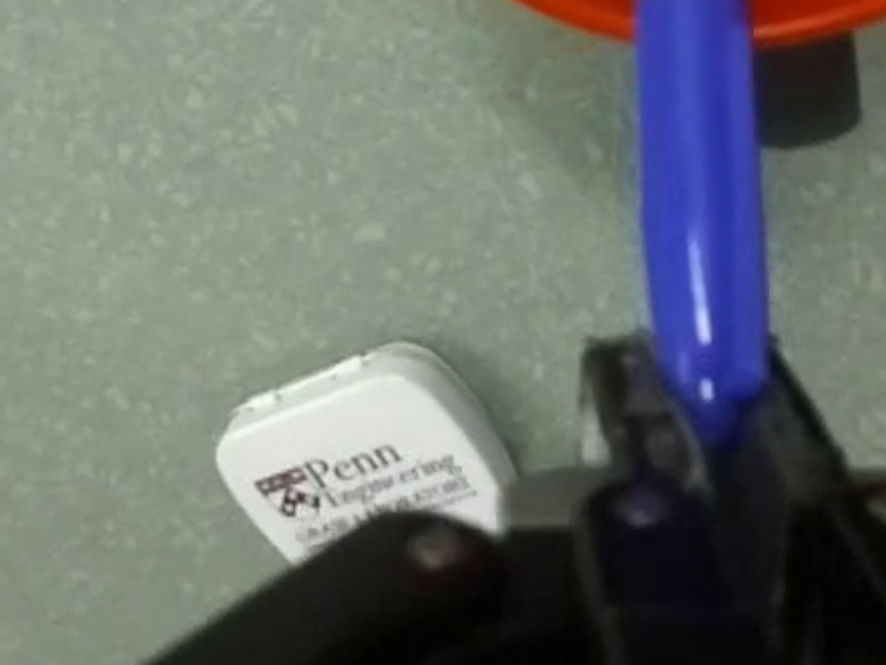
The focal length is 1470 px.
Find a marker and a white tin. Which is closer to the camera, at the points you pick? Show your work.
Marker: pixel (692, 117), depth ≈ 16.2 cm
White tin: pixel (370, 459), depth ≈ 32.3 cm
Comparison: 16.2 < 32.3
Closer to the camera: marker
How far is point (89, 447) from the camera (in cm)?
36.1
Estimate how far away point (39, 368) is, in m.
0.349
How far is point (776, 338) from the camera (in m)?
0.301
